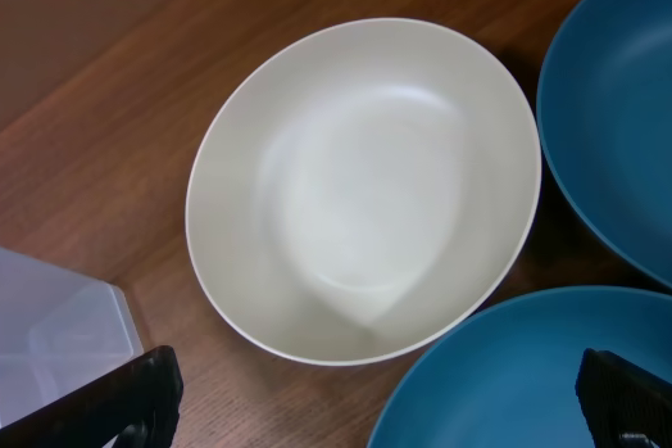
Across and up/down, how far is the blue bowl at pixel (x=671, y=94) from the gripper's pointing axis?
Move 16.5 centimetres to the right and 3.5 centimetres up.
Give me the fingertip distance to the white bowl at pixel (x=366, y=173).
My estimate: 19.4 centimetres.
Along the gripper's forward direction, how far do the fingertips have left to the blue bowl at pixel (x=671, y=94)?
That'd be 18.1 centimetres.
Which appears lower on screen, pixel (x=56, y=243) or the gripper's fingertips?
In the image, the gripper's fingertips appear lower than pixel (x=56, y=243).
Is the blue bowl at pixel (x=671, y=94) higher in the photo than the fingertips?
Yes.
